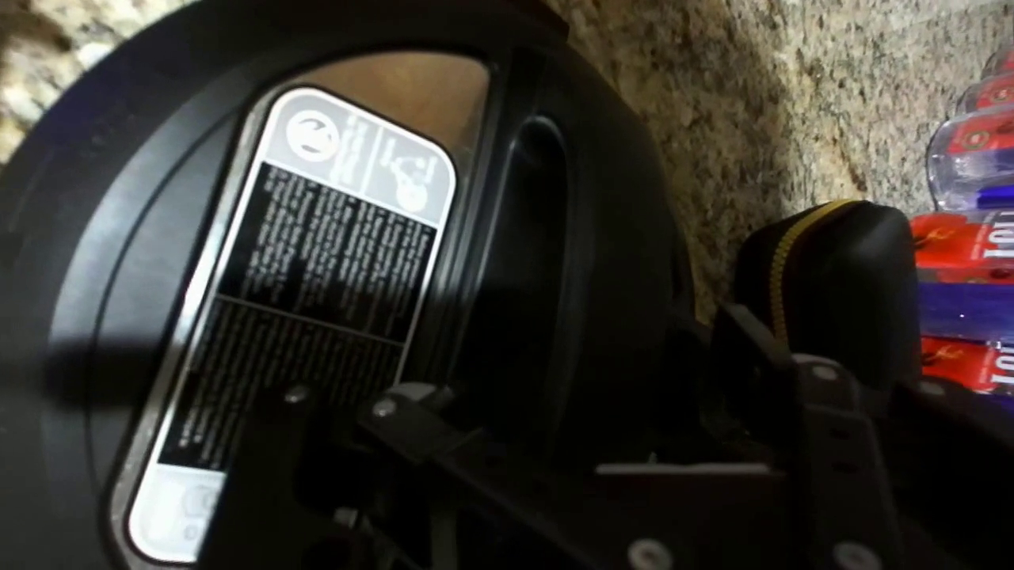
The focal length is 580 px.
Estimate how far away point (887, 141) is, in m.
0.387
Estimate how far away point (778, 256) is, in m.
0.264
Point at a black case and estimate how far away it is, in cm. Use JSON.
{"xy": [840, 294], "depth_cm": 26.2}
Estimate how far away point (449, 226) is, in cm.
13.8
